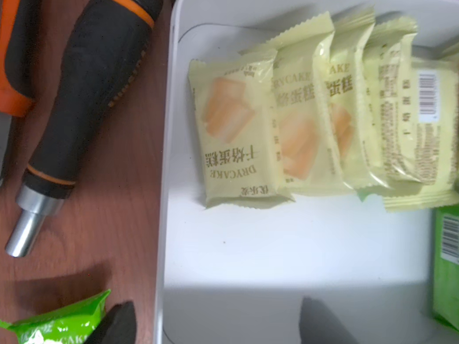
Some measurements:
- How much more forward travel do the fingers need to be level with the pale packet at [231, 87]?
- 88 millimetres
- How much more forward travel do the fingers need to be level with the black screwdriver handle at [107, 43]?
- 88 millimetres
- How much more forward travel do the fingers need to be level with the green packet at [51, 335]?
- 32 millimetres
- Left of the end effector or right of it, where's the green packet at [51, 335]?
- left
- Which way and how far, horizontally and vertically, to line the fingers up with the black screwdriver handle at [107, 43]?
- 56 millimetres to the left; 63 millimetres up
- What planar move lines the claw up with the pale packet at [231, 87], no forward motion?
- 5 millimetres to the right; 42 millimetres up
